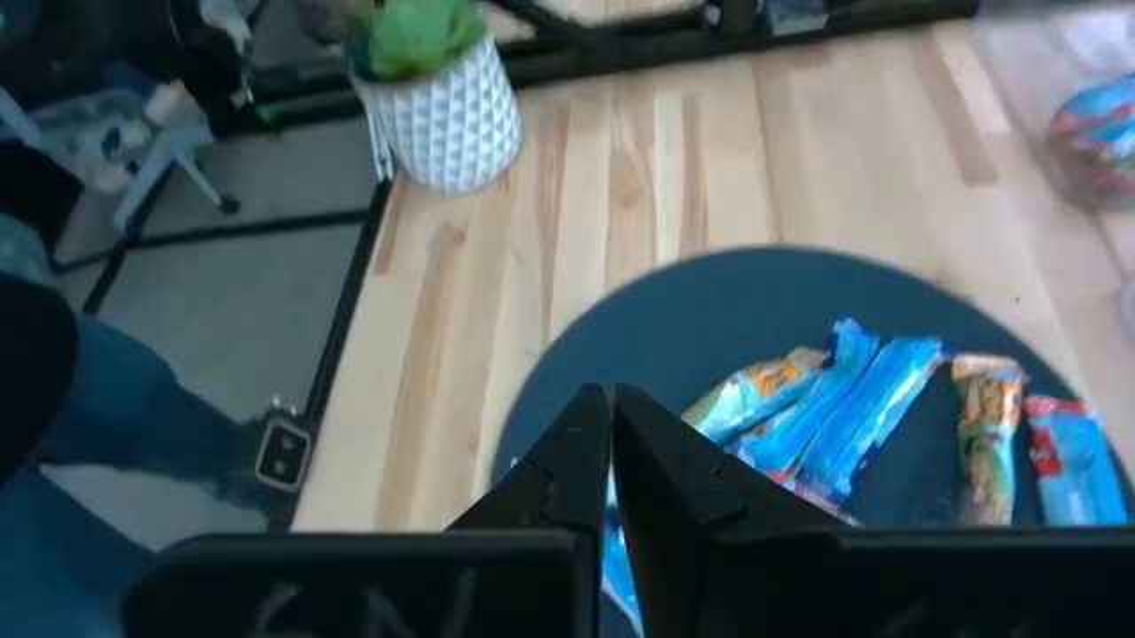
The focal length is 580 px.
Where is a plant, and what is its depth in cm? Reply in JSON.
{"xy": [412, 36], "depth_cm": 46.6}
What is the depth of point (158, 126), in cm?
206.6
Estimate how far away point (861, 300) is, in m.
0.412
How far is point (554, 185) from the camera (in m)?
0.552
